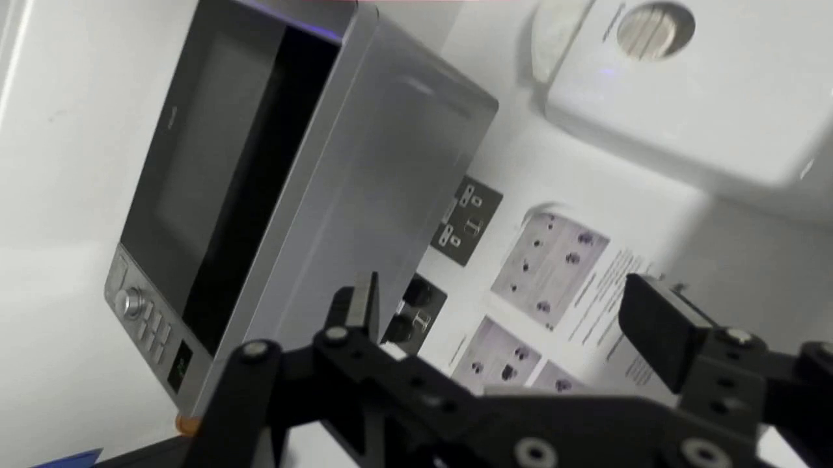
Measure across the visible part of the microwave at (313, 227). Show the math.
Real span ≈ 36.4 cm
Edges: (149, 145), (411, 276)
Span in pixels = sqrt((411 - 149)^2 + (276 - 145)^2) = 293 px
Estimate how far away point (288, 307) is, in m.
0.50
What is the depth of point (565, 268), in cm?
73.3
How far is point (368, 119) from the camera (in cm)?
45.6
